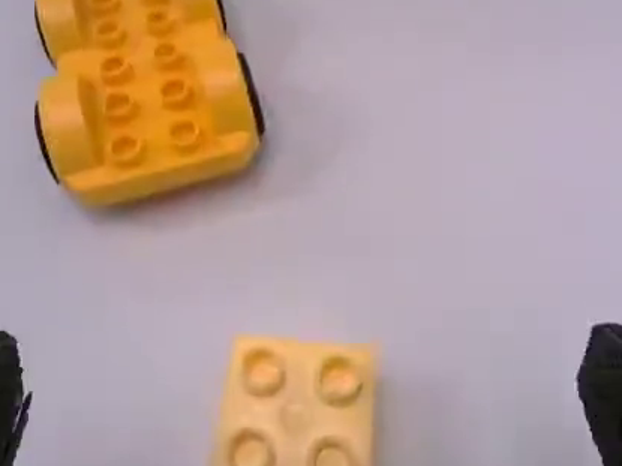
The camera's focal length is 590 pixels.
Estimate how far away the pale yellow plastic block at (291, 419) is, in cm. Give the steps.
True size ~ 3.1 cm
Opposite edges: (220, 417), (372, 422)
Apparent size = sqrt((372 - 220)**2 + (422 - 417)**2) = 152 px
Depth = focal length * true size / apparent size = 590 * 3.1 / 152 = 12.0 cm
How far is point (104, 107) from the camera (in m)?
0.16
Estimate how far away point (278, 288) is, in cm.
15.8
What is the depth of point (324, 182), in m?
0.18
